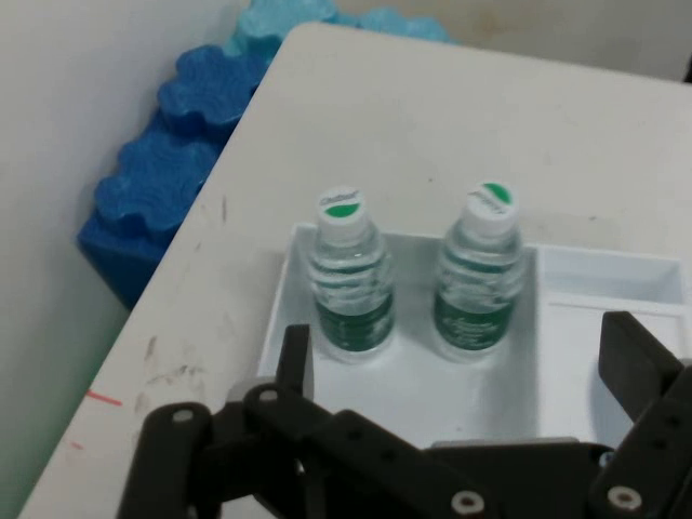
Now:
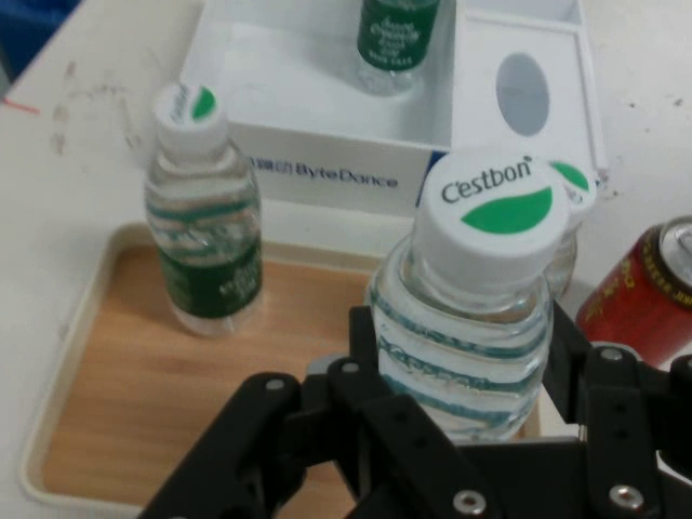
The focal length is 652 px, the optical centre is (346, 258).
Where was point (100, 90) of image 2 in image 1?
[178, 372]
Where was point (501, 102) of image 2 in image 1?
[592, 415]
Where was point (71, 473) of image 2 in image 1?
out of view
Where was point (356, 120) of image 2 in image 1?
[434, 396]
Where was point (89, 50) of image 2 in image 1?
[169, 322]
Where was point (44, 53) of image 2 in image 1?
[128, 329]
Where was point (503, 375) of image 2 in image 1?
out of view
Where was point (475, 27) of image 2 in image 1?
[560, 313]
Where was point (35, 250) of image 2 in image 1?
out of view
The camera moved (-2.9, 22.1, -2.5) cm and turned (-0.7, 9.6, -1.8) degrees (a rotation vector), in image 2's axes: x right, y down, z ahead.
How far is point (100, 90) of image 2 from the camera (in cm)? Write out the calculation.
In image 1: (178, 372)
Lens distortion: small
Corrected for the turn = (178, 372) rotated by (0.7, -9.6, 1.8) degrees = (52, 363)
Shift in y = 363 - 90 = 273 px
Pixels from centre = 363 - 258 = 105 px
Depth = (focal length * move down - pixels from centre * move ahead) / shift = (652 * 22.1 - 105 * (-2.5)) / 273 = (14409.2 - (-262.5)) / 273 = 14671.7 / 273 = 53.7 cm
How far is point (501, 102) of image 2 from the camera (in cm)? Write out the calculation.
In image 1: (592, 415)
Lens distortion: small
Corrected for the turn = (592, 415) rotated by (0.7, -9.6, 1.8) degrees = (469, 405)
Shift in y = 405 - 102 = 303 px
Pixels from centre = 405 - 258 = 147 px
Depth = (focal length * move down - pixels from centre * move ahead) / shift = (652 * 22.1 - 147 * (-2.5)) / 303 = (14409.2 - (-367.5)) / 303 = 14776.7 / 303 = 48.8 cm
